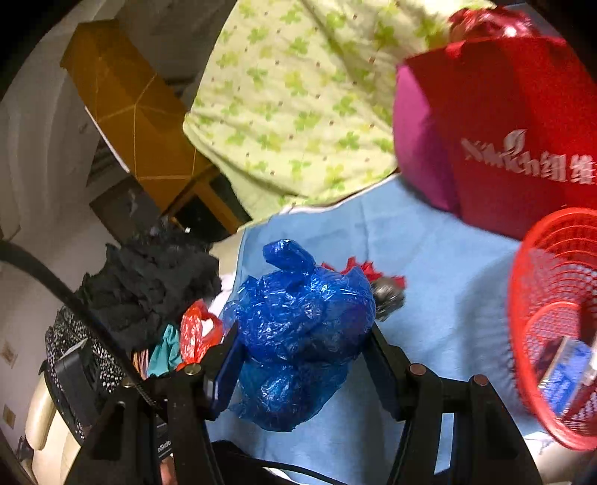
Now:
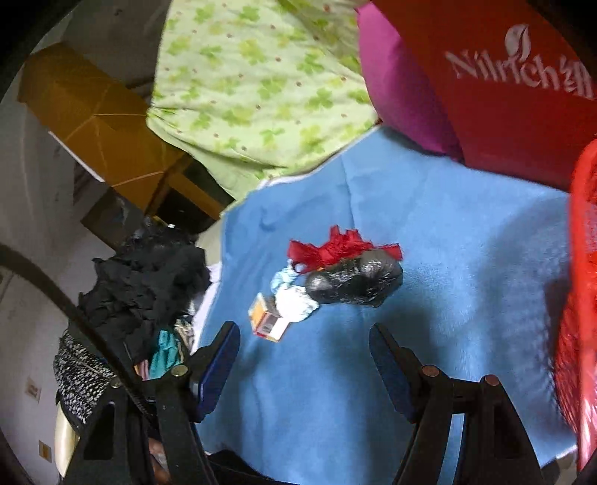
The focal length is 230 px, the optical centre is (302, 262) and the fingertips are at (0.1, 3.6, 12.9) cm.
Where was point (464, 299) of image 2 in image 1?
[448, 320]
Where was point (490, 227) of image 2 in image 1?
[476, 270]
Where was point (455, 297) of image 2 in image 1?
[442, 318]
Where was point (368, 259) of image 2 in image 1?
[382, 283]
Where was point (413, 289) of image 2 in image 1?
[410, 311]
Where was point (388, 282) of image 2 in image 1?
[394, 303]
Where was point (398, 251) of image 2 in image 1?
[403, 281]
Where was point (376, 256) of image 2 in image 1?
[387, 282]
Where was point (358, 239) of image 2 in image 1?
[371, 270]
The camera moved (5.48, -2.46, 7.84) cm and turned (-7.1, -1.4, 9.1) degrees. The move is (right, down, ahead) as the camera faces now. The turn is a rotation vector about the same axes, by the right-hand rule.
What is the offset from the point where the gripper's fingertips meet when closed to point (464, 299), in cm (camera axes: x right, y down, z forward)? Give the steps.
Match in image 1: (448, 320)
Lens distortion: significant, but it mostly cancels in the depth
With the camera's turn undone = (448, 320) rotated by (7.1, 1.4, -9.1) degrees = (459, 267)
Parallax in y = 267 - 299 = -32 px
Pixels from centre = 267 - 262 = 5 px
Depth = (focal length · move down - pixels from centre · move ahead) / parallax = (230 · (-2.46) - 5 · 7.84) / (-32) = (-565.8 - 39.2) / (-32) = -605 / (-32) = 18.9 cm
Right of the camera ≈ 16.4 cm
Down from the camera ≈ 3.7 cm
From the fingertips = (right, down, depth) - fingertips = (16.4, 3.7, 18.9) - (0.1, 3.6, 12.9) = (16.3, 0.1, 6.0) cm
Would the fingertips close on that exact spot? no
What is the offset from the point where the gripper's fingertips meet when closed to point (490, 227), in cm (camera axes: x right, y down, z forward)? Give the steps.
Match in image 1: (476, 270)
Lens distortion: too large to triangulate
Depth by eye ≈ 20.2 cm
Right of the camera ≈ 22.1 cm
Down from the camera ≈ -4.3 cm
From the fingertips = (right, down, depth) - fingertips = (22.1, -4.3, 20.2) - (0.1, 3.6, 12.9) = (22.0, -7.9, 7.3) cm
Would the fingertips close on that exact spot? no
